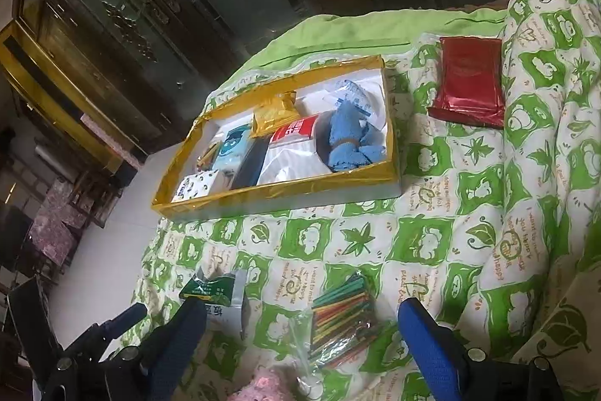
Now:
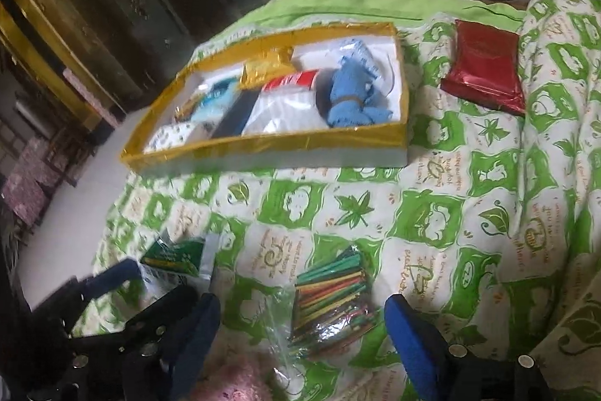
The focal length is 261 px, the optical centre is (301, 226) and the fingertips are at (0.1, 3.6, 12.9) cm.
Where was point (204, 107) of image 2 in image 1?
[222, 155]
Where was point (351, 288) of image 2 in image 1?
[357, 307]
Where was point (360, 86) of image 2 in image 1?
[355, 127]
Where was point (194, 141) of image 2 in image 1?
[217, 191]
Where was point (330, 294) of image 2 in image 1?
[341, 313]
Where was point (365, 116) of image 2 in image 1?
[361, 155]
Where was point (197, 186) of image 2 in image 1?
[224, 228]
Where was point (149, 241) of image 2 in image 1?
[186, 279]
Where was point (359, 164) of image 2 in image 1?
[360, 199]
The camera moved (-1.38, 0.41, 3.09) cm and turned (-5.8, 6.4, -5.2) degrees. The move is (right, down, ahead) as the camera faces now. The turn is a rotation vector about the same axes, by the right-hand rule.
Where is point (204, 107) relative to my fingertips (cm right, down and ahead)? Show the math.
Same point in image 1: (222, 155)
Lens distortion: too large to triangulate
Depth ~ 25.5 cm
Right of the camera ~ -10.9 cm
Down from the camera ~ -13.3 cm
From the fingertips = (right, down, depth) - fingertips = (-10.9, -13.3, 25.5) - (0.1, 3.6, 12.9) = (-11.0, -16.9, 12.6) cm
Between the fingers? no
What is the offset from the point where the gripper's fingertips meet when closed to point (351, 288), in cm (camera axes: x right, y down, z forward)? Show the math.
Same point in image 1: (357, 307)
Lens distortion: small
Without the rotation = (357, 307) rotated by (5.8, -6.4, 5.2) degrees = (320, 281)
Parallax in x = 320 - 351 = -31 px
Pixels from centre = 320 - 301 = 19 px
Depth = (focal length * move right - pixels from centre * move ahead) / parallax = (261 * (-1.38) - 19 * 3.09) / (-31) = (-360.18 - 58.71) / (-31) = -418.89 / (-31) = 13.5 cm
Right of the camera = (x - centre x) * depth / focal length = (351 - 301) * 13.5 / 261 = 2.6 cm
Down from the camera = (y - centre y) * depth / focal length = (288 - 226) * 13.5 / 261 = 3.2 cm
From the fingertips = (right, down, depth) - fingertips = (2.6, 3.2, 13.5) - (0.1, 3.6, 12.9) = (2.5, -0.4, 0.6) cm
Between the fingers? maybe
